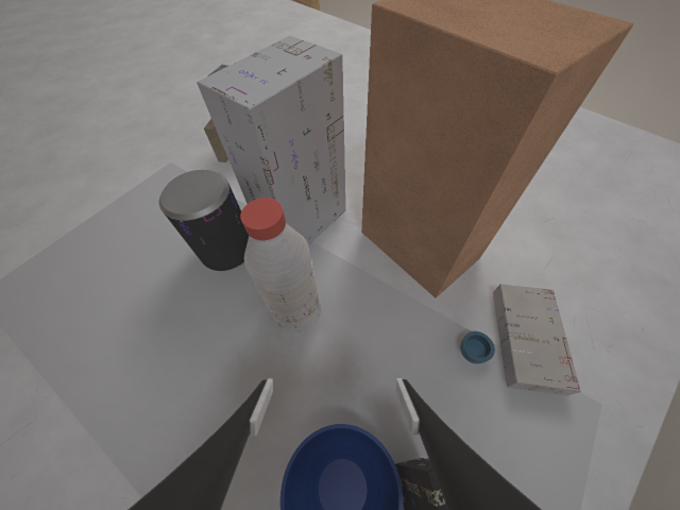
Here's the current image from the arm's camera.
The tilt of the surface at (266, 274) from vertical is 24°.
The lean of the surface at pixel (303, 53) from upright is 90°.
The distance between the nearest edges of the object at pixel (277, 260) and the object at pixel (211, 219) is 2.8 inches.
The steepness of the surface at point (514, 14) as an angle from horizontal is 0°.
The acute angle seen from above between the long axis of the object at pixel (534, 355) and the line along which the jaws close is 81°.
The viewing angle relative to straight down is 34°.
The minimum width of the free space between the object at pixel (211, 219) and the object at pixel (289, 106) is 0.4 inches.
